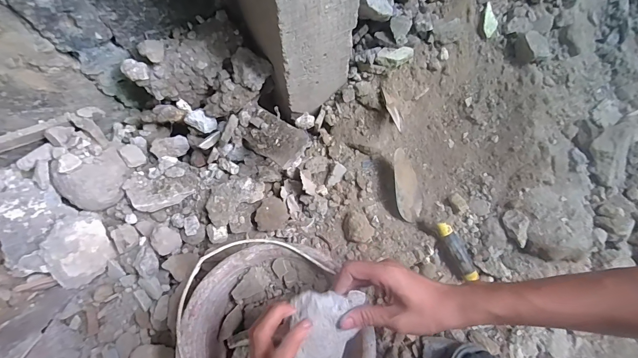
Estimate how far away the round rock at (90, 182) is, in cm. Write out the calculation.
Edge pixels: (50, 169), (129, 169)
True span ≈ 13.5 cm
Apparent span = 129 − 50 = 79 px
Focal length ≈ 340 px
Depth = focal length × true span / apparent span = 340 × 13.5 / 79 = 58.1 cm
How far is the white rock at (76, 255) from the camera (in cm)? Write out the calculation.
Edge pixels: (47, 269), (108, 236)
True span ≈ 11.5 cm
Apparent span = √((108 − 47)² + (269 − 236)²) = 69 px
Depth = focal length × true span / apparent span = 340 × 11.5 / 69 = 56.7 cm
